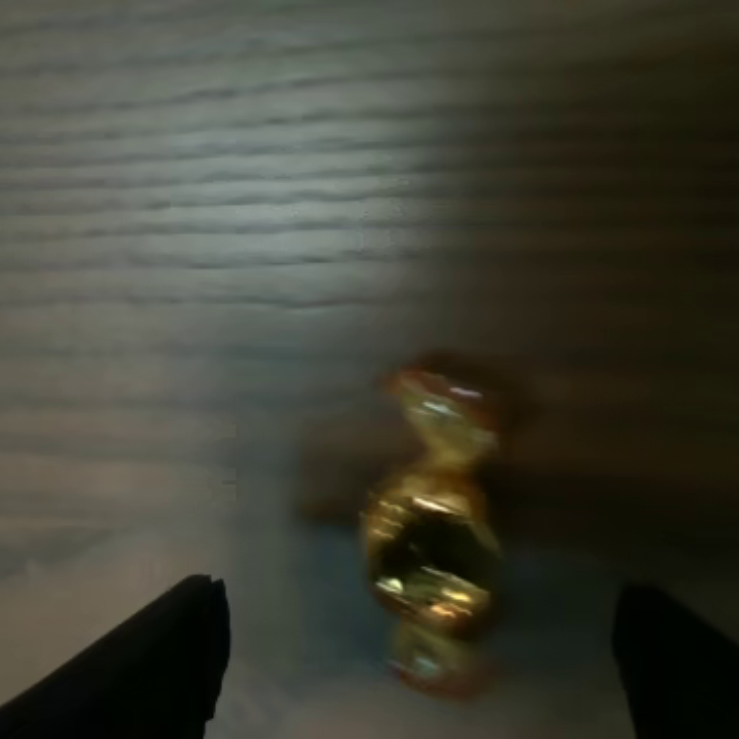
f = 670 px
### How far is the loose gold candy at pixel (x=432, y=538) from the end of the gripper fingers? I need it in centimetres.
0.8 cm

